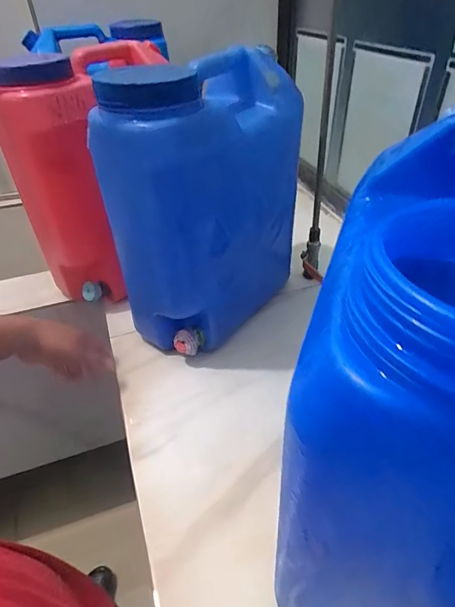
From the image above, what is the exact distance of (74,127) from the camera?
58.5cm

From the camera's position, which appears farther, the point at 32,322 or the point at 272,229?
the point at 272,229

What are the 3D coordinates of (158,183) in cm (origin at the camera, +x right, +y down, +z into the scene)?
(-9.4, -16.3, 53.7)

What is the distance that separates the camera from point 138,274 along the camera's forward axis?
69.4 cm

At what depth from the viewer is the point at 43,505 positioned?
1217 millimetres

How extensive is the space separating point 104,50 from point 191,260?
39.3 centimetres

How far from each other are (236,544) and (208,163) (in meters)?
0.469

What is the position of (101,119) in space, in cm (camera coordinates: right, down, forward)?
(-14.6, -21.3, 45.9)

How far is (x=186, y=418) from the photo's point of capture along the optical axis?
1.951 ft

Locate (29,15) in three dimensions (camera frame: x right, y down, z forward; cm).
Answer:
(-47.1, -68.4, 94.2)

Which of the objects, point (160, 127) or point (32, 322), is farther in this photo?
point (32, 322)

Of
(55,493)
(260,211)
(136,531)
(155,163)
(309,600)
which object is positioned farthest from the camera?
(136,531)

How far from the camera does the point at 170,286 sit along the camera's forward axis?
2.289 ft

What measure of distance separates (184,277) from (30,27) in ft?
2.589

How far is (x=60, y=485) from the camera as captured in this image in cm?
118.0

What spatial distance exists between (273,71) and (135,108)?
9.82 inches

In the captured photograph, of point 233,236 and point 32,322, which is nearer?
point 32,322

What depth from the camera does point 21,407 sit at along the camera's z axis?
993 mm

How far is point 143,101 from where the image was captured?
0.430 metres

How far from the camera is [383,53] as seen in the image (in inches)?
33.63

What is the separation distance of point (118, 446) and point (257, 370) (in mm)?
697

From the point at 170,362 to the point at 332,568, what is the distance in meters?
0.434

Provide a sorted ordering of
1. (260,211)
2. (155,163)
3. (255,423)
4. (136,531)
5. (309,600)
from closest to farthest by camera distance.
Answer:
1. (309,600)
2. (155,163)
3. (255,423)
4. (260,211)
5. (136,531)
